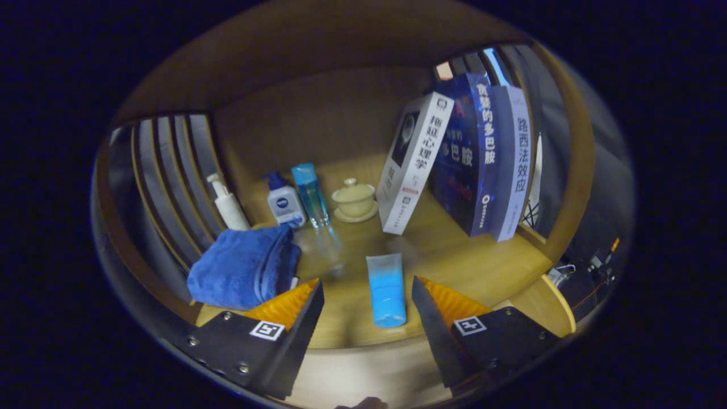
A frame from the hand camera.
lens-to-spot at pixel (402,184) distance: 252 millimetres
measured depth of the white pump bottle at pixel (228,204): 280 millimetres
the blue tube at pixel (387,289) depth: 168 millimetres
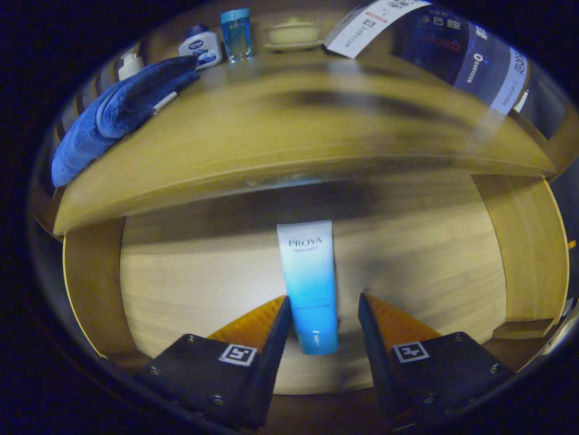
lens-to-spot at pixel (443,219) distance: 163 millimetres
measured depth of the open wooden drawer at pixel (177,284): 177 millimetres
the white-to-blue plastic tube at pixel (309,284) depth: 144 millimetres
